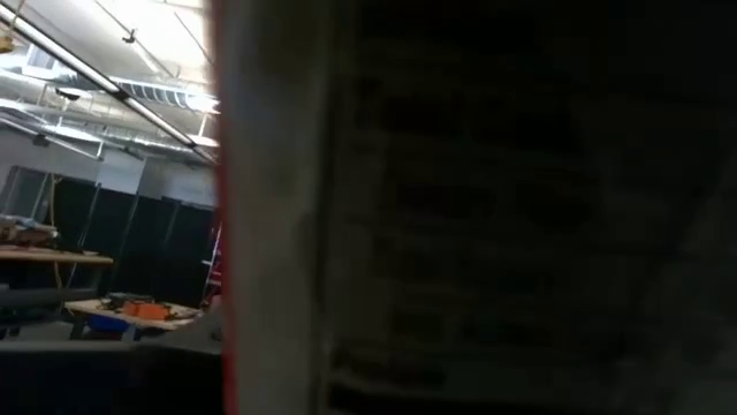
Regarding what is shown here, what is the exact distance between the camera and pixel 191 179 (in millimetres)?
4562

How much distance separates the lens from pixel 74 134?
433.7 cm

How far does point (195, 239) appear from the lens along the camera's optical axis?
14.405 feet

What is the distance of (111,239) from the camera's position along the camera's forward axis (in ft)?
13.36

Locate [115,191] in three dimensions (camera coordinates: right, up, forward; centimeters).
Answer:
(-297.4, 22.5, 430.4)

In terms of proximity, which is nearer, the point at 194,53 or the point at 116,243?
the point at 194,53

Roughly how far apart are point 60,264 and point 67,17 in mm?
2138

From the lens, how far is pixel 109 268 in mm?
3849

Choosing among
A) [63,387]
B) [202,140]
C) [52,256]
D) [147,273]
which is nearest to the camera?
[63,387]

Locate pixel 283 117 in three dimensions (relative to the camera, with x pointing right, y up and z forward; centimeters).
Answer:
(-1.1, 1.2, 4.9)

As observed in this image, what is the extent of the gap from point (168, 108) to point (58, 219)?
1.72m

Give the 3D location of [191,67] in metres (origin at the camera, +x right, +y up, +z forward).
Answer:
(-1.717, 1.376, 3.545)

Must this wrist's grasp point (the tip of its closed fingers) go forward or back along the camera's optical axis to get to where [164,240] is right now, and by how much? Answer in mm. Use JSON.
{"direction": "forward", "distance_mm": 4154}

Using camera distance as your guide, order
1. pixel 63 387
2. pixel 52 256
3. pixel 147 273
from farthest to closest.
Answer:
pixel 147 273 > pixel 52 256 > pixel 63 387

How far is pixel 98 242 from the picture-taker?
401.6cm

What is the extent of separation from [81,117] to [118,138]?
0.52 metres

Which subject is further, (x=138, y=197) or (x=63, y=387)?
(x=138, y=197)

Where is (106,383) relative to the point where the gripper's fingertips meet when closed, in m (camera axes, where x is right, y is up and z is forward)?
(-0.035, 0.003, -0.075)

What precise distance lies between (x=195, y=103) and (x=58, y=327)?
2.49m

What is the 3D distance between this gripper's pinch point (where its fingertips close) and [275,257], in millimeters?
63

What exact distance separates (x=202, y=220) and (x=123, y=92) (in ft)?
5.26

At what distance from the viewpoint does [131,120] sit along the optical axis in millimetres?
4315

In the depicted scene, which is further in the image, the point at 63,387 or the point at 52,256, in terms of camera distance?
the point at 52,256

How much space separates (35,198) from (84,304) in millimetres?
2262

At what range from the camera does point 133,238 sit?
4151mm

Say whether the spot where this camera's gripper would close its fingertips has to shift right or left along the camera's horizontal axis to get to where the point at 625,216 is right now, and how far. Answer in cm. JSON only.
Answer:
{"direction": "right", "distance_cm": 2.3}

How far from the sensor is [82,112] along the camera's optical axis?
4.35m
